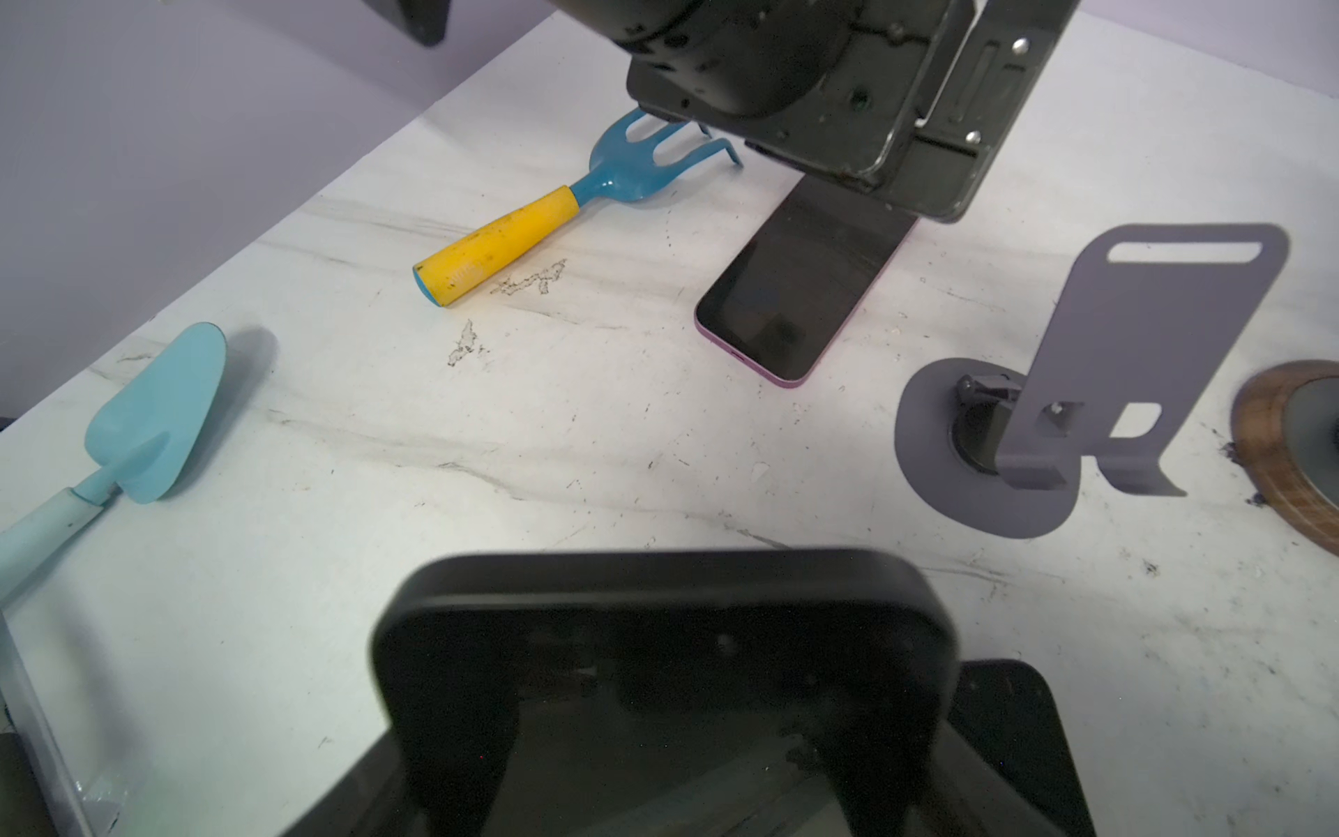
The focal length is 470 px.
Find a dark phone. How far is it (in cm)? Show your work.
Pixel: (792, 286)
Opposite edges: (754, 236), (855, 308)
Apparent size = sqrt((855 - 754)**2 + (308 - 236)**2) = 124 px
Real size ~ 7.0 cm
Distance from the camera = focal length * real size / apparent size = 470 * 7.0 / 124 = 26.5 cm
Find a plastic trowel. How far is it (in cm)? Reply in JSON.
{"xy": [141, 434], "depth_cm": 24.8}
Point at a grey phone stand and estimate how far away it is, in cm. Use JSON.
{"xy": [1164, 300], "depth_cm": 14.3}
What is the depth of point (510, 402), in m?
0.25
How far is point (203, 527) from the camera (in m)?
0.24
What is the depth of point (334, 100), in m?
0.35
